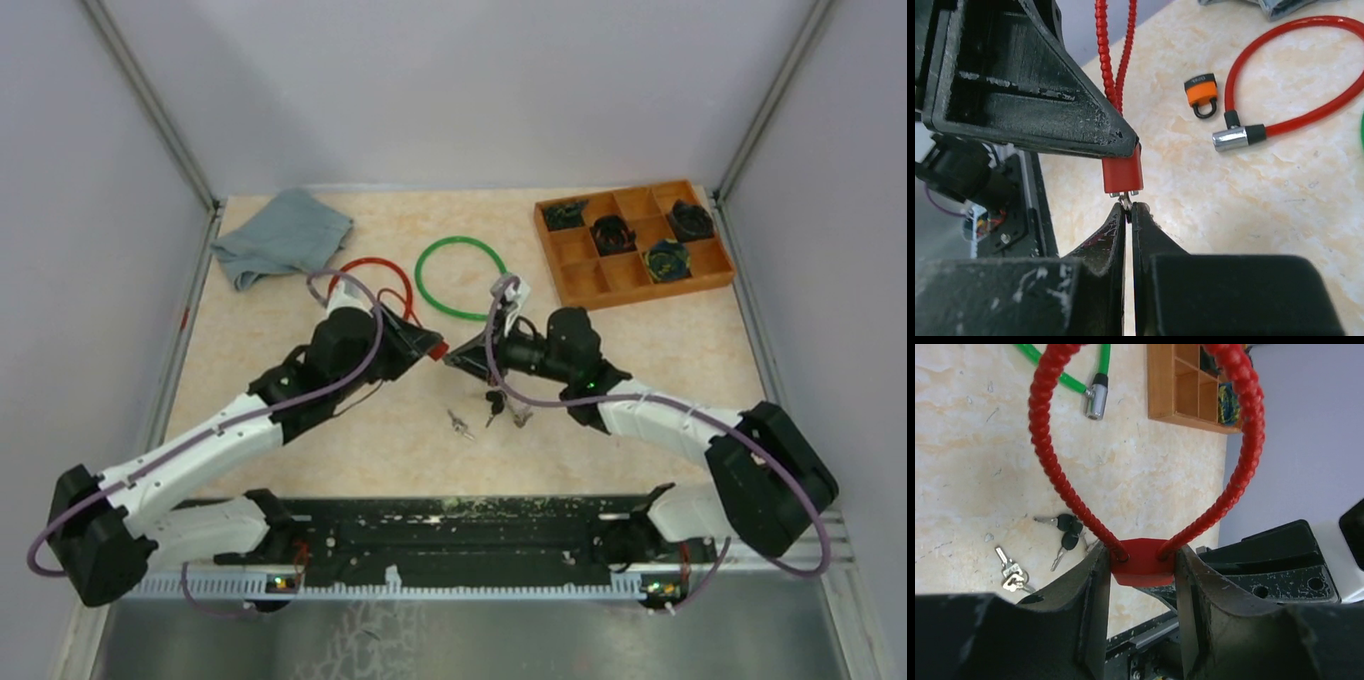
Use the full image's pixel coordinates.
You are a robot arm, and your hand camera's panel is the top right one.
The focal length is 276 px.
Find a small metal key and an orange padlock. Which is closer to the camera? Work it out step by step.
Small metal key: pixel (1126, 202), depth ≈ 13.6 cm
Orange padlock: pixel (1200, 92), depth ≈ 39.2 cm
Compare the depths: 13.6 < 39.2
Closer: small metal key
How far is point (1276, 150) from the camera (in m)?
0.320
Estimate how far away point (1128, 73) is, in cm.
53.0
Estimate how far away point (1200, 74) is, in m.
0.404
